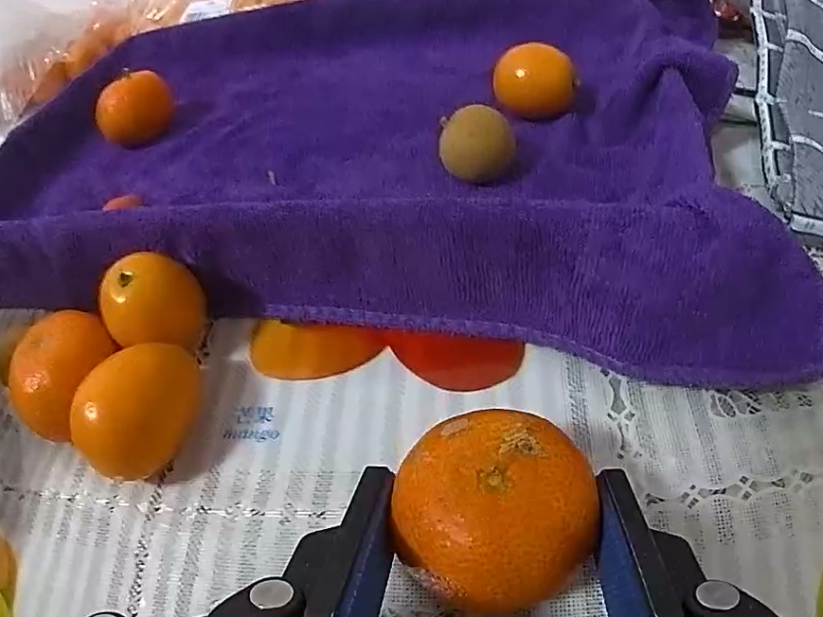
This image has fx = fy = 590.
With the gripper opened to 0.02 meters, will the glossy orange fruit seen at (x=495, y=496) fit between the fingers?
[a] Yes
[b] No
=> [b]
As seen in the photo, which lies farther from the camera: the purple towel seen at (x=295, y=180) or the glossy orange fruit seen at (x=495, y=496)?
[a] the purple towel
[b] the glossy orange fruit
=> [a]
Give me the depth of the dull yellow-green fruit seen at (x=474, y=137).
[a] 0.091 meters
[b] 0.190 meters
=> [b]
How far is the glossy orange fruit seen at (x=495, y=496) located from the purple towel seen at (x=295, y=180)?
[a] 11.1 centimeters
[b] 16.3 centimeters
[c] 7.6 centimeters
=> [b]
